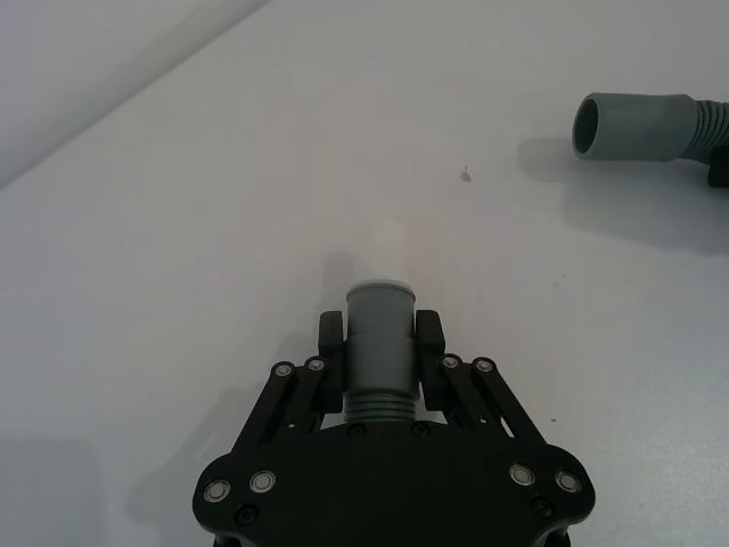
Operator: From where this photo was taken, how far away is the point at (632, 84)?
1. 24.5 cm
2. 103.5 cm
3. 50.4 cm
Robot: 1.
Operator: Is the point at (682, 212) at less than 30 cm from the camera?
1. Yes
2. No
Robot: 1.
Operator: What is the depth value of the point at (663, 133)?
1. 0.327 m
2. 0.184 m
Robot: 2.
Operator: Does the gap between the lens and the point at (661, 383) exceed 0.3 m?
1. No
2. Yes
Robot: 1.
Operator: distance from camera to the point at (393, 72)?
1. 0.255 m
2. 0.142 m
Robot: 1.
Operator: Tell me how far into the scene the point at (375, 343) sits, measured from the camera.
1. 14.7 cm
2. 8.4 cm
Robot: 1.
